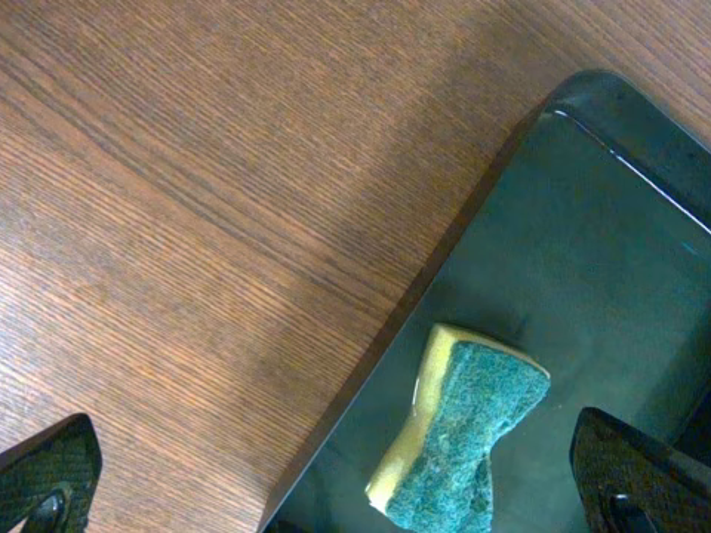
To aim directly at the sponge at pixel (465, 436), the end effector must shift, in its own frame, down.
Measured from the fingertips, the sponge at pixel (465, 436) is 0.14 m away.
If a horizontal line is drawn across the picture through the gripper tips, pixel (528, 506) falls below it.
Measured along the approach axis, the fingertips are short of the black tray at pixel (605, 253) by 0.16 m.
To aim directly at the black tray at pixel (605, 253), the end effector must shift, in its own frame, down.
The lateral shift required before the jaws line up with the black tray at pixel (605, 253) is 0.14 m to the right.
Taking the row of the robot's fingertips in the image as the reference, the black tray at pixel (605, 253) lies above it.
